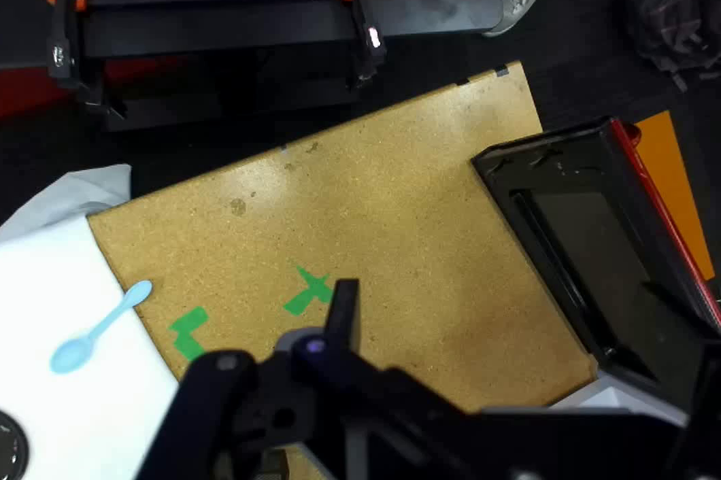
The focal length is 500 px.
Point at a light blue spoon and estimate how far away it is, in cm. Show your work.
Pixel: (71, 356)
Edges: (55, 372), (146, 280)
Size in pixels = sqrt((146 - 55)^2 + (372 - 280)^2) = 129 px
Actual size: about 14.4 cm
Depth = focal length * actual size / size in pixels = 500 * 14.4 / 129 = 55.8 cm
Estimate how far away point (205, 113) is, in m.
1.154
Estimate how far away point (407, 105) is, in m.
0.678
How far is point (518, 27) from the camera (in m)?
1.501
